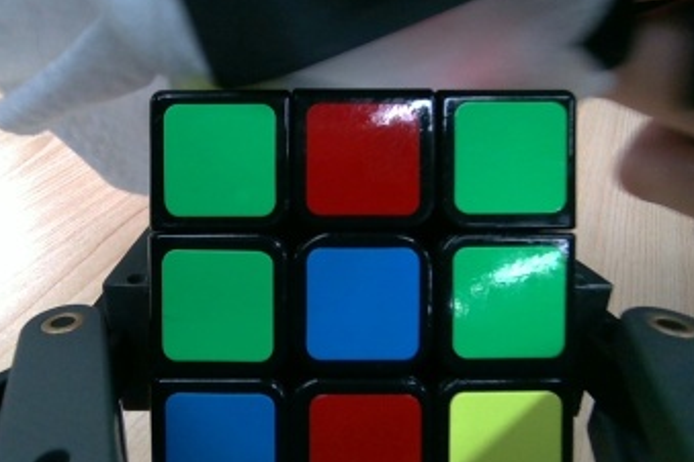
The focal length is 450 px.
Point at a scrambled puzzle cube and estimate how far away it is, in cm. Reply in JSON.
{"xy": [363, 209], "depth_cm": 6.8}
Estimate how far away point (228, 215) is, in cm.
6.8
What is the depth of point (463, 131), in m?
0.066
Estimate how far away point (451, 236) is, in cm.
6.8
